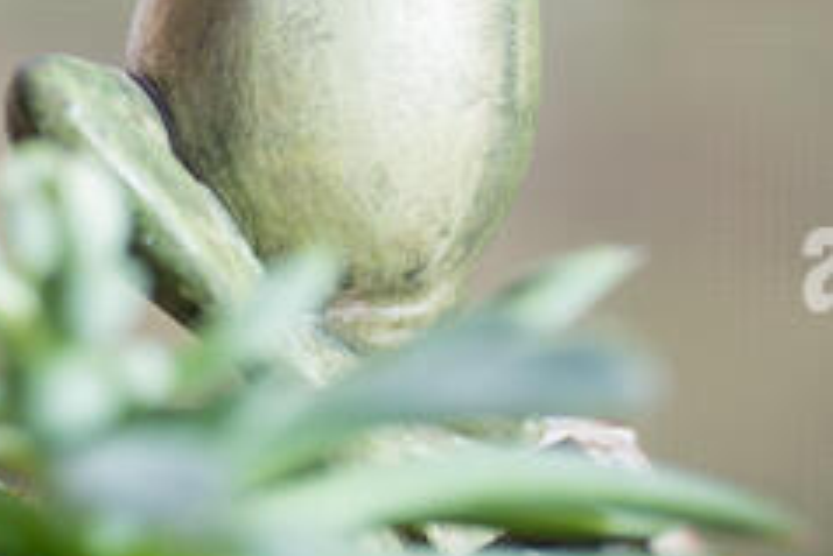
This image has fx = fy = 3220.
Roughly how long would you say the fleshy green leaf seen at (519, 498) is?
6.5 cm
